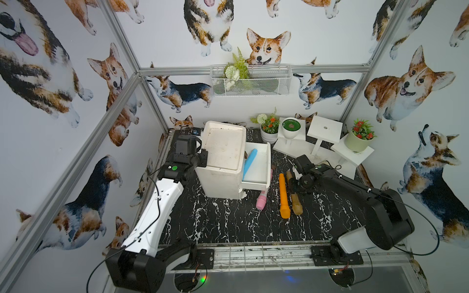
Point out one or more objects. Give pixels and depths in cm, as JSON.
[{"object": "white cup green inside", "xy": [291, 127], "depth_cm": 92.5}, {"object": "green pot red flowers", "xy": [357, 140], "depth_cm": 84.5}, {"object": "green fern with white flower", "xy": [232, 74], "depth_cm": 83.5}]
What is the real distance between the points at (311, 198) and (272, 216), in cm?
22.8
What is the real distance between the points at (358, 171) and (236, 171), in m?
0.786
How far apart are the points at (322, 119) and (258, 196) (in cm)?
52.7
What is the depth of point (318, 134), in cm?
89.0
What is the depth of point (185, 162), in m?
0.567
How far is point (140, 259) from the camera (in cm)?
37.5
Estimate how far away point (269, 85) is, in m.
0.883
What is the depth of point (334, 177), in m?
0.587
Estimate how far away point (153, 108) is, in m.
1.086
